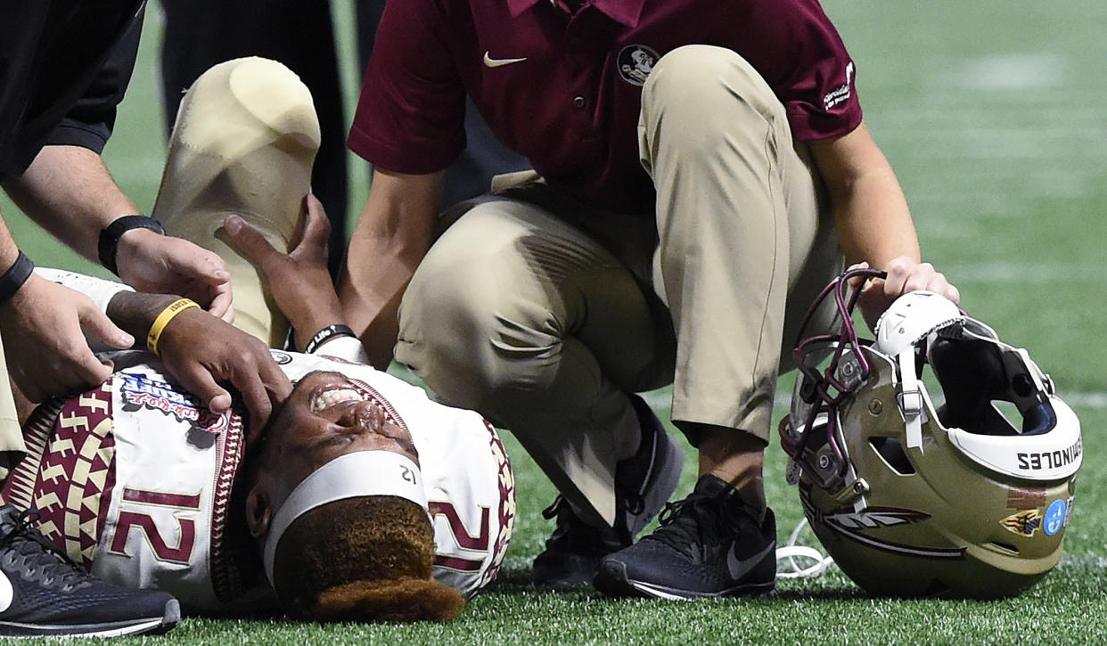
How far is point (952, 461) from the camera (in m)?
14.456
